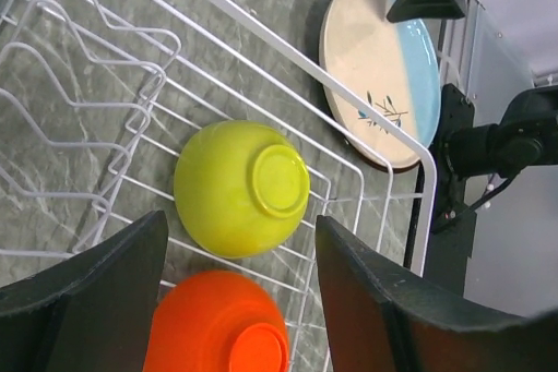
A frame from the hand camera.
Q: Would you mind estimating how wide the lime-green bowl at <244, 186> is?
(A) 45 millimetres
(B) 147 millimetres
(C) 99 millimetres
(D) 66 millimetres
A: C
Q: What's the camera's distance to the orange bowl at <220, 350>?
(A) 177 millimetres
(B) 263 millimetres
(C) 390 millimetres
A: B
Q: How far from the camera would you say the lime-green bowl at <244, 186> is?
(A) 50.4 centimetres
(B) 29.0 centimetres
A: B
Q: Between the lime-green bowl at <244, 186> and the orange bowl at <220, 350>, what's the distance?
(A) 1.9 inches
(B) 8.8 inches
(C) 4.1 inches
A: C
